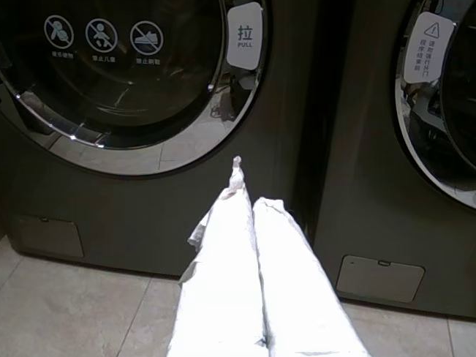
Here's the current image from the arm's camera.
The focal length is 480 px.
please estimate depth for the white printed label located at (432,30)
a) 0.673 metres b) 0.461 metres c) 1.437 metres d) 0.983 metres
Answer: a
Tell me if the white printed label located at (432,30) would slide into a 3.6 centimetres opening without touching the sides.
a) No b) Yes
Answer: a
